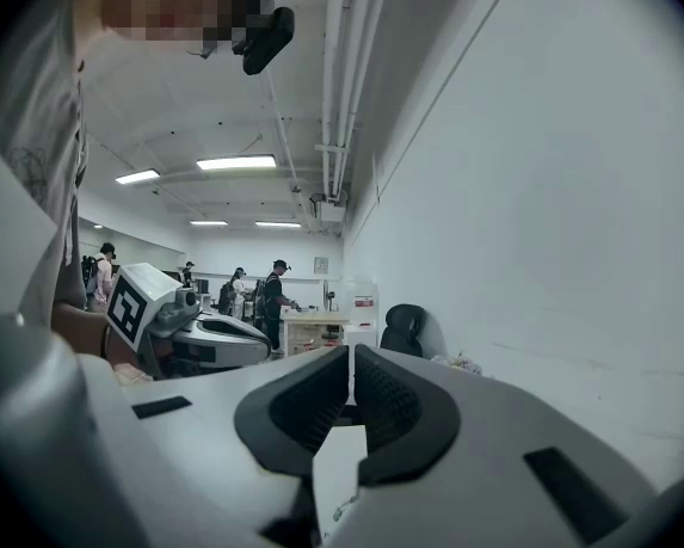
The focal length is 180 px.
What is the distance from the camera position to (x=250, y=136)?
7.765 feet

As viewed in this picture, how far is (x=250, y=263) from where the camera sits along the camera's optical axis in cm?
502.7

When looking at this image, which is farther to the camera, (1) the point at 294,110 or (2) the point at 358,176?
(2) the point at 358,176

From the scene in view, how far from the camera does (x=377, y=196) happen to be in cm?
171.9

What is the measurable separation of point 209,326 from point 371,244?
188.9cm

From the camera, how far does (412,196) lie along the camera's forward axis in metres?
0.97

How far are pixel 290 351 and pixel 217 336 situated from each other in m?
3.60

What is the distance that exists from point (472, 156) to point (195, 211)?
20.722 ft

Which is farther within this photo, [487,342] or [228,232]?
[228,232]

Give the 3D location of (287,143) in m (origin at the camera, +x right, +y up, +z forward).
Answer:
(-0.722, 1.625, 1.933)

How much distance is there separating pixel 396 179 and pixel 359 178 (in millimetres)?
1727

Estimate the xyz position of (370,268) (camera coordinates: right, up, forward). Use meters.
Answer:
(0.325, 0.067, 2.036)

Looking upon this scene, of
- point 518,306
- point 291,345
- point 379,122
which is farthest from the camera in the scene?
point 291,345

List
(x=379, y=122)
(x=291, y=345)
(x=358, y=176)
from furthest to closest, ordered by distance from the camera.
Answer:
1. (x=291, y=345)
2. (x=358, y=176)
3. (x=379, y=122)

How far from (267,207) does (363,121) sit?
338.4 cm

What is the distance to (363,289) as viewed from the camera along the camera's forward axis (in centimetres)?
172.8

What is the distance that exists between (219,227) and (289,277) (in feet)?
8.83

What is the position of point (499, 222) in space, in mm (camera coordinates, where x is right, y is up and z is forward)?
(446, 141, 395)

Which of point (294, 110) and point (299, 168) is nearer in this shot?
point (294, 110)

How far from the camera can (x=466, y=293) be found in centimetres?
55.3

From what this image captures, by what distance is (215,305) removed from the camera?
5.15m

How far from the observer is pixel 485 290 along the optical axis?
18.26 inches

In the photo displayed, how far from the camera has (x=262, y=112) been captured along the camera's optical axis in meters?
1.94
